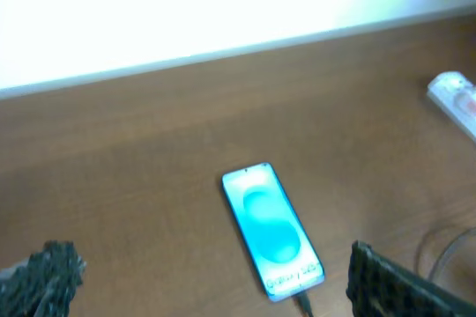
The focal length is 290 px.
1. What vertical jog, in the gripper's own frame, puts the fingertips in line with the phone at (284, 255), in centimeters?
17.9 centimeters down
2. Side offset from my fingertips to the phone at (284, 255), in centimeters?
7.7 centimeters right
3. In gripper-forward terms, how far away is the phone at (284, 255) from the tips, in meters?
0.183 meters
